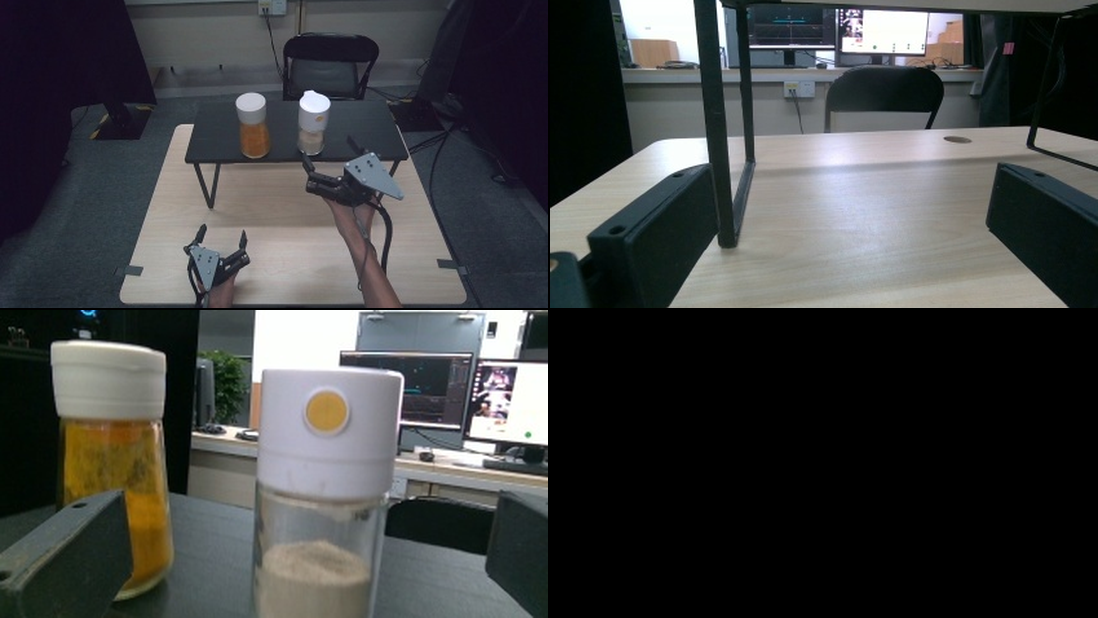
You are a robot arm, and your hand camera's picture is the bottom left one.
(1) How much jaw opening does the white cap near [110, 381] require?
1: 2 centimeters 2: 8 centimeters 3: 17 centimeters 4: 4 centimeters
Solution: 4
